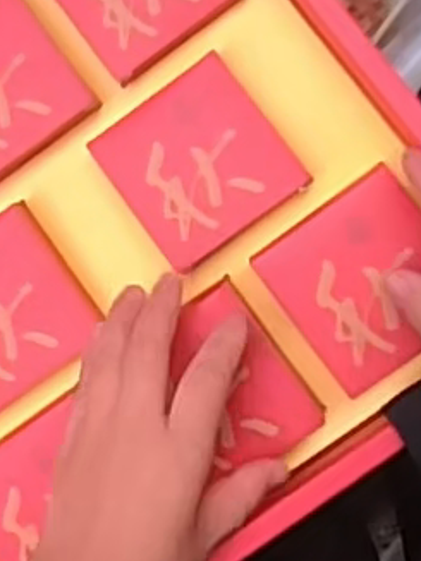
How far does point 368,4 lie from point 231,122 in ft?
0.644

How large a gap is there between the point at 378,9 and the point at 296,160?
187mm

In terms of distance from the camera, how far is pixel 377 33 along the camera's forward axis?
2.153ft

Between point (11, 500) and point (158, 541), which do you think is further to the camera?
point (11, 500)

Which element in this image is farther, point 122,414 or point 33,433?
point 33,433

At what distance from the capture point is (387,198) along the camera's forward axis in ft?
1.684

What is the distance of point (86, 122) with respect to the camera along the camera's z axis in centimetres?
53.7

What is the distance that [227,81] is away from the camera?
52.4 centimetres

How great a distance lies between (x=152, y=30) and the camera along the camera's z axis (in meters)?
0.516

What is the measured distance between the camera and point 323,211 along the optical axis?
52.2 cm

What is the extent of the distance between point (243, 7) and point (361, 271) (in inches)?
6.02

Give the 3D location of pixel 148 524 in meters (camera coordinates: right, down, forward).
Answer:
(-0.027, 0.101, 0.434)

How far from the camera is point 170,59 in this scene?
0.529m

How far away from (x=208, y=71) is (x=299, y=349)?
0.508 feet

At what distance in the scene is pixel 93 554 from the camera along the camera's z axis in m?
0.428

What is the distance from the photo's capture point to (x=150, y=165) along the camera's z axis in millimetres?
517

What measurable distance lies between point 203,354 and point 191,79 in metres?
0.154

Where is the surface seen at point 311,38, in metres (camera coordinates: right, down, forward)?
(0.054, -0.129, 0.522)

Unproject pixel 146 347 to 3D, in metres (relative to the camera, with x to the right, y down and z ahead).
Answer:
(-0.030, 0.031, 0.466)

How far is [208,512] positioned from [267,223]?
15.2 centimetres

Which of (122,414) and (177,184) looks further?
(177,184)
